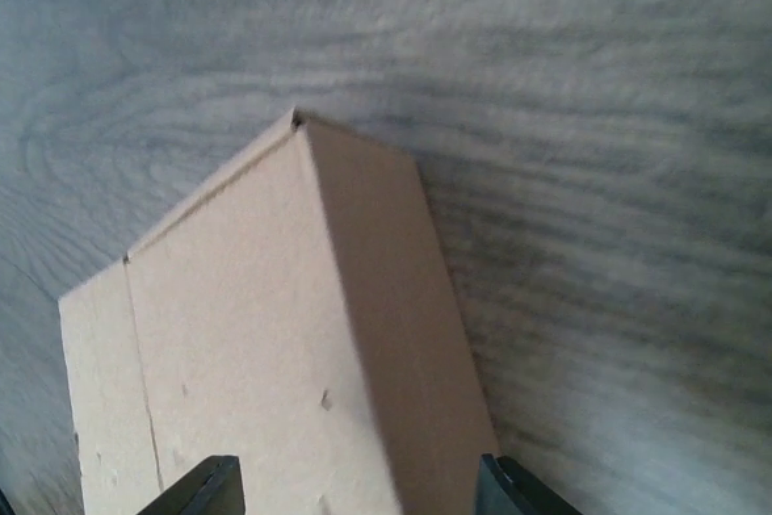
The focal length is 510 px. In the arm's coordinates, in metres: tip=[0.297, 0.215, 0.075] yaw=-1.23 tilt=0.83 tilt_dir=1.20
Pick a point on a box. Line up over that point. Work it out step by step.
Box: at (278, 330)
Where the gripper would land: (423, 463)
Error right in the picture ~ -0.036 m
Error up in the picture ~ 0.029 m
Picture right, in the arm's axes = (cos(yaw), sin(yaw)) = (cos(-1.23), sin(-1.23)) = (0.334, -0.942)
Picture up, in the arm's axes = (-sin(yaw), cos(yaw)) = (0.942, 0.334)
Move = error right * picture right + error up * picture up = -0.036 * (0.334, -0.942) + 0.029 * (0.942, 0.334) = (0.015, 0.044) m
New position = tip + move = (0.297, 0.215) + (0.015, 0.044) = (0.312, 0.259) m
Length of the move = sqrt(0.015**2 + 0.044**2) = 0.046 m
Lined up before the move (within 0.02 m)? 0.046 >= 0.02, so no
